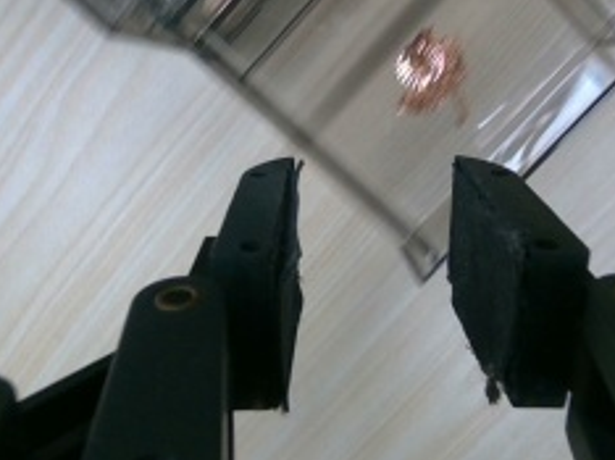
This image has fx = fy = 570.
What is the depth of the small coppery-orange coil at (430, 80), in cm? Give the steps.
Physical span ≈ 3.1 cm
Endpoints: (427, 30), (432, 111)
Span in pixels = √((432 - 427)² + (111 - 30)²) = 81 px
Distance = focal length · physical span / span in pixels = 570 · 3.1 / 81 = 21.8 cm
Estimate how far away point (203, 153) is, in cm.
22.6
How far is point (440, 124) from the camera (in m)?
0.223
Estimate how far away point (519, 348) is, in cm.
7.6
